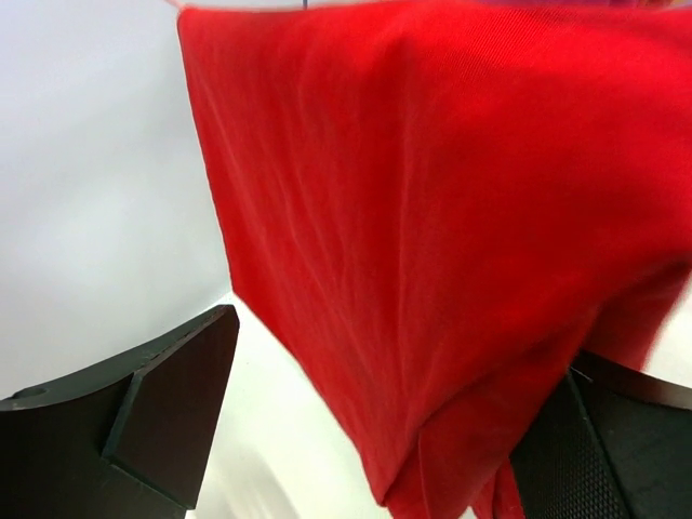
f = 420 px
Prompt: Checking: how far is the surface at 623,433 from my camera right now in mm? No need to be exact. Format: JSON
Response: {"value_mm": 67}

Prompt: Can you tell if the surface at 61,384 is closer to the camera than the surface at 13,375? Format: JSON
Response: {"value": true}

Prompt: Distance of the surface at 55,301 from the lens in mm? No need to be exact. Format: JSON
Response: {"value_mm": 562}

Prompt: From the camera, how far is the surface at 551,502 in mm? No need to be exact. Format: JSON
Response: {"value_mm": 93}

